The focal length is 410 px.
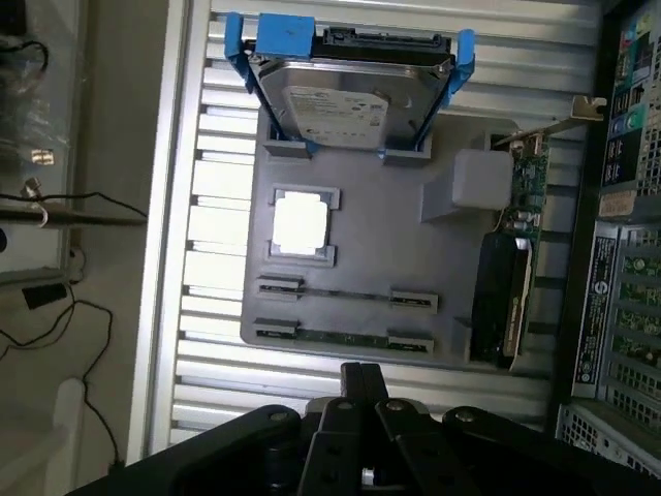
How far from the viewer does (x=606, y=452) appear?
277 mm

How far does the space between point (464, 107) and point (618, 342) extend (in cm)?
22.2

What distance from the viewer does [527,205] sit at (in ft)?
0.89

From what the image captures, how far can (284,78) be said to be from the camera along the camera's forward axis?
0.21m

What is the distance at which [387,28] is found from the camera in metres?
0.35

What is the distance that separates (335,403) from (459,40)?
164 millimetres

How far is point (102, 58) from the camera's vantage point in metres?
1.19

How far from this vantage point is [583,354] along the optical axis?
32.5 centimetres

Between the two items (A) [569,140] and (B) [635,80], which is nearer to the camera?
(B) [635,80]

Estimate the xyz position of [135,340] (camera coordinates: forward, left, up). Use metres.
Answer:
(1.238, 0.594, -0.269)

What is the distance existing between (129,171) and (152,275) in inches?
38.65

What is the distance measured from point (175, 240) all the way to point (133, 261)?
3.245ft

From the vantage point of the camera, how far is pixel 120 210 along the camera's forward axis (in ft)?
3.94

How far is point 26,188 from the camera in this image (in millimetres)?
445

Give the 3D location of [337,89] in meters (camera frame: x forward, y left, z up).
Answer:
(0.219, -0.004, 0.088)

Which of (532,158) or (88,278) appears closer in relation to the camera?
(532,158)

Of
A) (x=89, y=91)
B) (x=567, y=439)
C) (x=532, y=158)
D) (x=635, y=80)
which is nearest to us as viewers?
(x=532, y=158)

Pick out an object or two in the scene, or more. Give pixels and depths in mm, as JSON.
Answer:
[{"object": "slatted metal counter", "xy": [208, 270], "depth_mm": 355}, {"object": "hard drive", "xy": [351, 104], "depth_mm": 239}, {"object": "ram", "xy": [341, 337], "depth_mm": 341}, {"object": "processor", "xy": [303, 223], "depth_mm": 330}, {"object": "upright green expansion card", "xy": [514, 270], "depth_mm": 264}, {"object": "grey fixture tray", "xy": [392, 247], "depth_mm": 340}]
